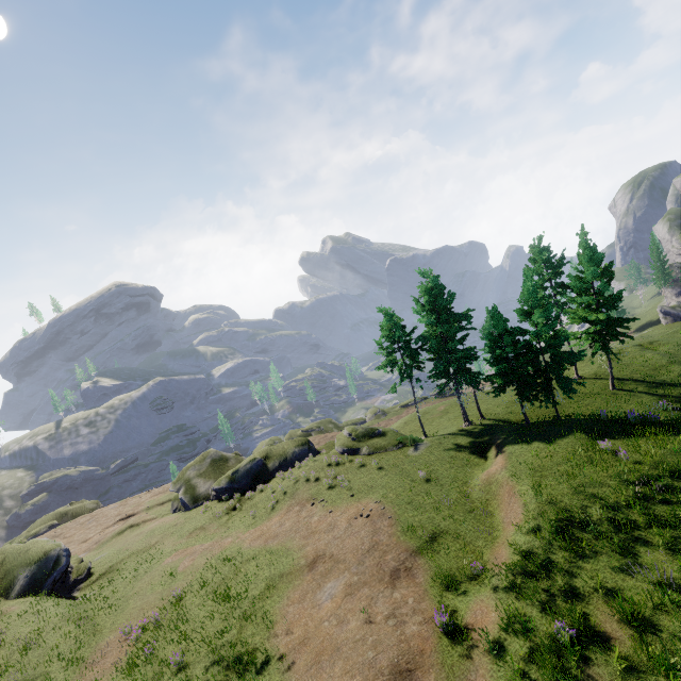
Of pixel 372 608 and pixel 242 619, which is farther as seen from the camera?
pixel 242 619

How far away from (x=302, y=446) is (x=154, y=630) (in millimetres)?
18311

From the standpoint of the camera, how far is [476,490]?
20344 millimetres

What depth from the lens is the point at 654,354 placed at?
103 ft

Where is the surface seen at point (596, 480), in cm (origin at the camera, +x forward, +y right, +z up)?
(1587, 1193, -652)

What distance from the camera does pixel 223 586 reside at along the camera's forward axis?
20.8m

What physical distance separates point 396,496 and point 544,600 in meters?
11.0

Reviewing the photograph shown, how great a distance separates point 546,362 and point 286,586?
841 inches

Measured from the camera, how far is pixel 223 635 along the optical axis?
16.1m

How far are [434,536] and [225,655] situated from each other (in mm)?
11202

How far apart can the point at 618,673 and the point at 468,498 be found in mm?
10881

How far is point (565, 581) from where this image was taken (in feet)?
40.4

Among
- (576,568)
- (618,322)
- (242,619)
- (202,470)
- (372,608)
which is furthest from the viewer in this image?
(202,470)

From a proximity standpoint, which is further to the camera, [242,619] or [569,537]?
[242,619]

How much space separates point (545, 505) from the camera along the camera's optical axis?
51.4ft

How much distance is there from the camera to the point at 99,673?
57.7 ft

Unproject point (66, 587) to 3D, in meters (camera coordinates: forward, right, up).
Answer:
(31.03, -24.97, -22.55)

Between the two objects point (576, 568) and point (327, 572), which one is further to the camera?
point (327, 572)

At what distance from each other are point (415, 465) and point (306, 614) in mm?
12245

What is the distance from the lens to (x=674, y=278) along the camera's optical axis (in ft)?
213

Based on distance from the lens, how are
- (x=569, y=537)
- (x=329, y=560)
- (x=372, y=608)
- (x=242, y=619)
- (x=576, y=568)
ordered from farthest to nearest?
1. (x=329, y=560)
2. (x=242, y=619)
3. (x=372, y=608)
4. (x=569, y=537)
5. (x=576, y=568)

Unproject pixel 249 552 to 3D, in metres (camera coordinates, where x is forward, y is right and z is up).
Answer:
(23.56, -6.30, -14.69)

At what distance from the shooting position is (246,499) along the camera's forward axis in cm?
3375
